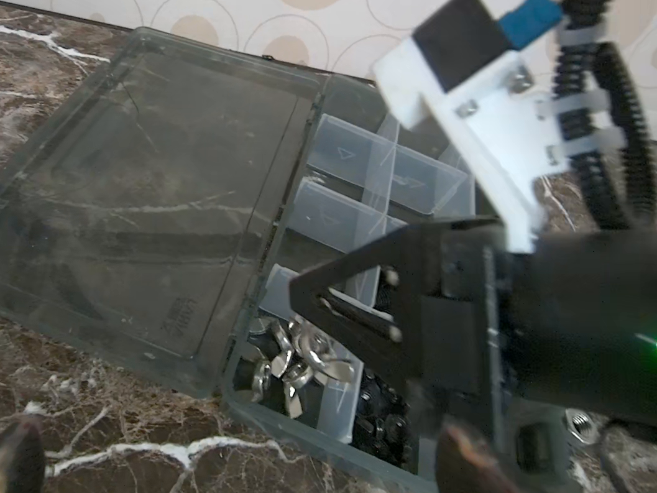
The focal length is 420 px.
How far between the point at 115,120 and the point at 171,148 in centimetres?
5.6

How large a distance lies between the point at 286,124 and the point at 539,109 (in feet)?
0.93

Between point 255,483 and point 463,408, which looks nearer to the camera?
point 463,408

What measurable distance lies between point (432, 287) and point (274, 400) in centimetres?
15.4

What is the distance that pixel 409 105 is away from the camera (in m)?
0.16

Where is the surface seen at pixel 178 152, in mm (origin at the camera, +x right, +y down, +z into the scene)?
(-132, -77, 341)

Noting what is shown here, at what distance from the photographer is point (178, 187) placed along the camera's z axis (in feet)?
1.06

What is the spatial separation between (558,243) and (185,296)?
0.710 feet

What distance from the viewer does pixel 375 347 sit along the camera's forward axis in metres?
0.18

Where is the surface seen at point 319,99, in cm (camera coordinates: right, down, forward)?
(-1.1, -12.4, 37.2)

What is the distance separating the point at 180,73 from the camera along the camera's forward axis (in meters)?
0.39

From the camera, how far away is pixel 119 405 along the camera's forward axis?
235 millimetres

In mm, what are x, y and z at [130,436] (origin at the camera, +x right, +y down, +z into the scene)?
(-114, 102, 231)

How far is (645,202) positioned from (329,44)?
0.41 metres

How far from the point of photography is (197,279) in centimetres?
29.3

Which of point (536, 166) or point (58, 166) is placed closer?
point (536, 166)

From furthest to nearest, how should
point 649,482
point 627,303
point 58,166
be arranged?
point 649,482
point 58,166
point 627,303

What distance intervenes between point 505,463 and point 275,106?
0.36m

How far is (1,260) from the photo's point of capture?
0.796 feet

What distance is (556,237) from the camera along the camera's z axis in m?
0.16

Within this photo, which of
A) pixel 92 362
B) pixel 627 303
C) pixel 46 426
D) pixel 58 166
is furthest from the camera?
pixel 58 166

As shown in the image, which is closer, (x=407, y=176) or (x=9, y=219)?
(x=9, y=219)

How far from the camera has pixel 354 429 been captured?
0.28 meters
